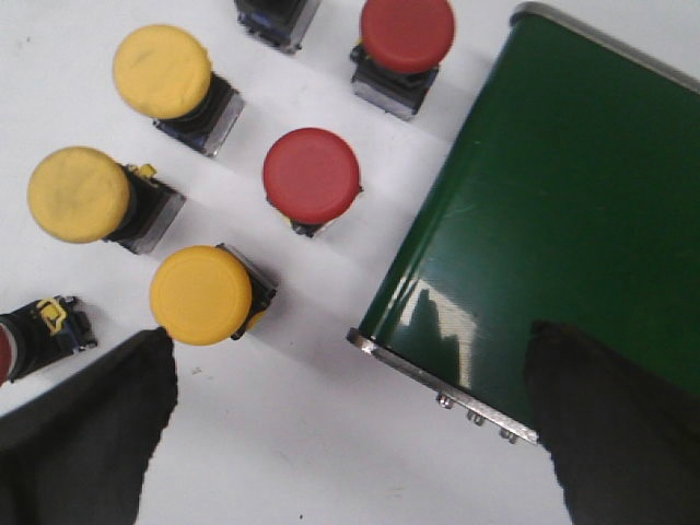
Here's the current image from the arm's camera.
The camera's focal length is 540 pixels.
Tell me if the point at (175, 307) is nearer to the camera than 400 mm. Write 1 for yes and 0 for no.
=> 1
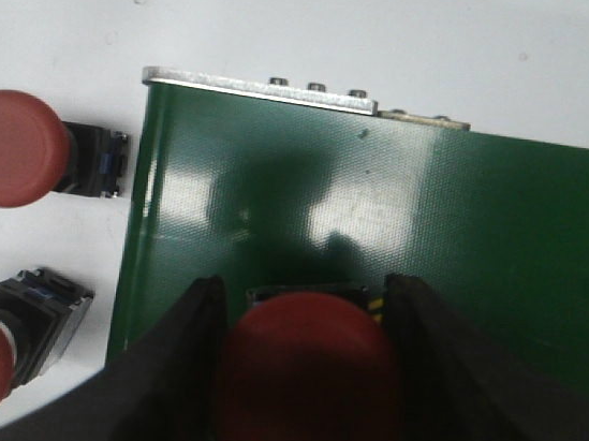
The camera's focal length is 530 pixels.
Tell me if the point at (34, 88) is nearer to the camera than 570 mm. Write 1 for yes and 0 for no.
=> 1
